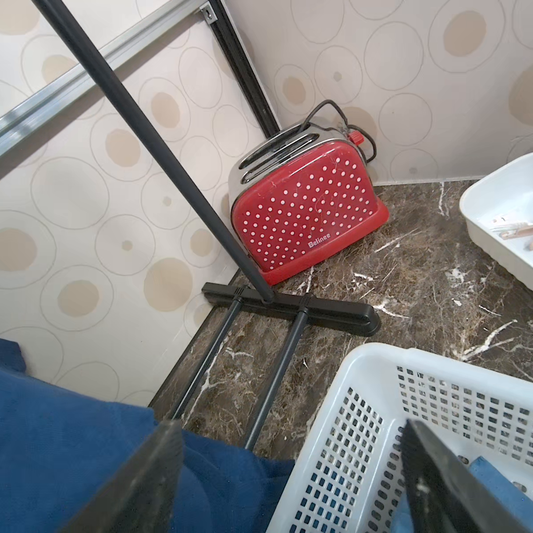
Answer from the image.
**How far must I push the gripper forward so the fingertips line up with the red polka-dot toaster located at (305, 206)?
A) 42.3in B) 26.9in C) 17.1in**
C

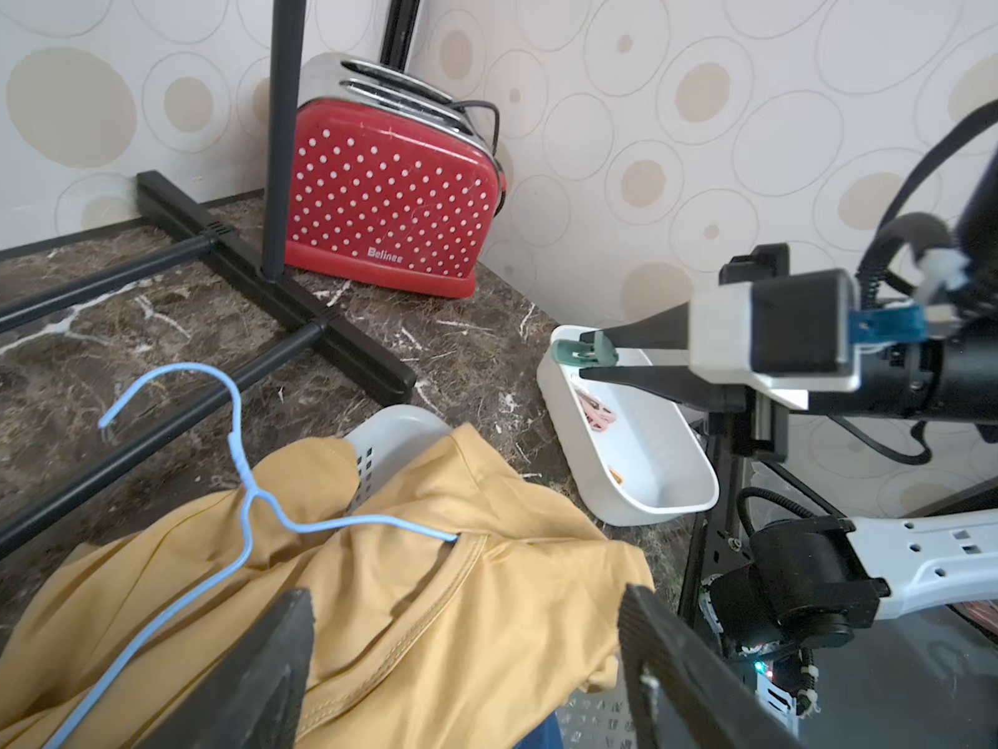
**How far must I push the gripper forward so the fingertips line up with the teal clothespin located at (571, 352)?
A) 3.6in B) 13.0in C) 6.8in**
C

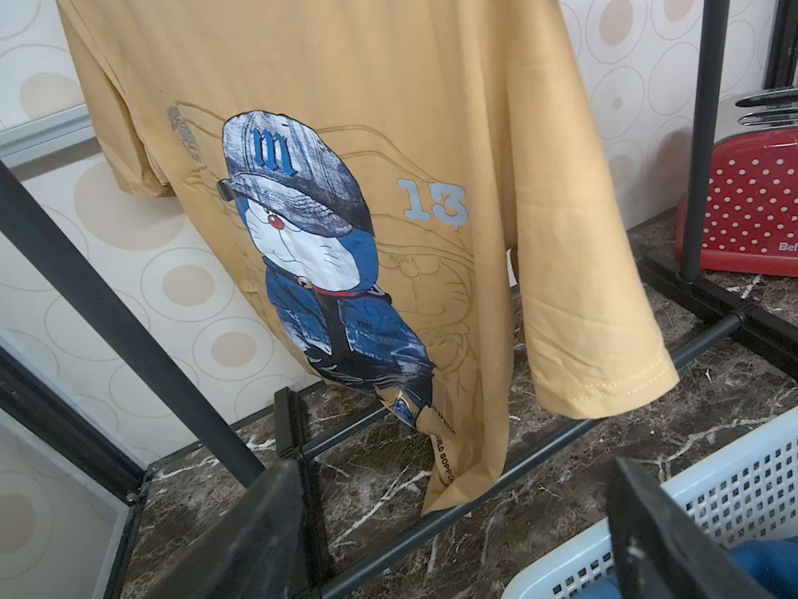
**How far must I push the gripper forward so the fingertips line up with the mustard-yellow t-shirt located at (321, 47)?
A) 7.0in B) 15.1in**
A

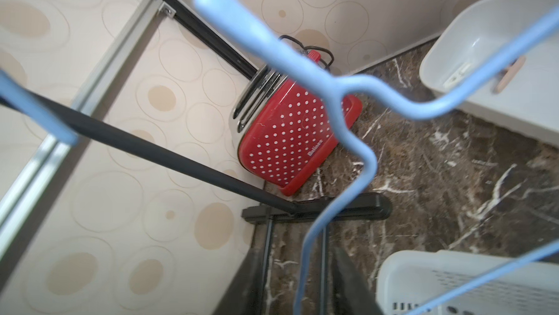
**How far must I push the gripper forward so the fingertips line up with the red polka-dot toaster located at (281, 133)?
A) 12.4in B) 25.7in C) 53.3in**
A

